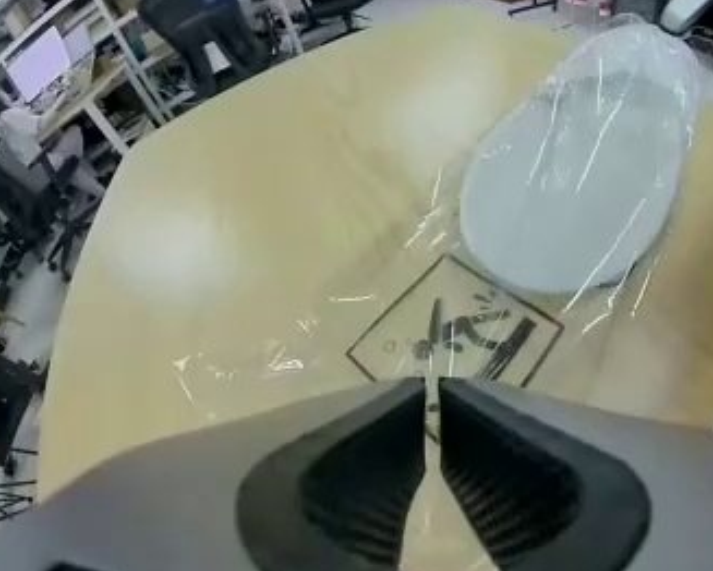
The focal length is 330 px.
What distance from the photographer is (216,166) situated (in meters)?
0.33

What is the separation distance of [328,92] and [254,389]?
316 mm

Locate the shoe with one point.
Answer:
(591,166)

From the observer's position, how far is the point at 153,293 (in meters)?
0.25

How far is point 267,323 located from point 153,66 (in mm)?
3596

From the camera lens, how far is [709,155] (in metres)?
0.13

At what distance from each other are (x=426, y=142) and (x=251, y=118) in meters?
0.24

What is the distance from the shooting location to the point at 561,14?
1.75 metres

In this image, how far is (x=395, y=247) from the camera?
0.628 ft

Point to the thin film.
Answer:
(432, 404)

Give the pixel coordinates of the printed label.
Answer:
(456,330)

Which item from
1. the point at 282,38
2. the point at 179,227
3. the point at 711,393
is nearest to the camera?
the point at 711,393

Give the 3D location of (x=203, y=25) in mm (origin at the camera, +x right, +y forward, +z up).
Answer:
(-841, 1319, 1250)

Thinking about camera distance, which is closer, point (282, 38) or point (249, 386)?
point (249, 386)

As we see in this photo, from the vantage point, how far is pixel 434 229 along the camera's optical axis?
188 mm

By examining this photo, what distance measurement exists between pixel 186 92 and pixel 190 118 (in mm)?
3000

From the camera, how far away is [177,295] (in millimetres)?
241

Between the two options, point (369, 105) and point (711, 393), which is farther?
point (369, 105)

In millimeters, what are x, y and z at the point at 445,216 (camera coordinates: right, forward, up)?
(53, 189, 41)

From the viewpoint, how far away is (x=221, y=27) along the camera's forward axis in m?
1.37
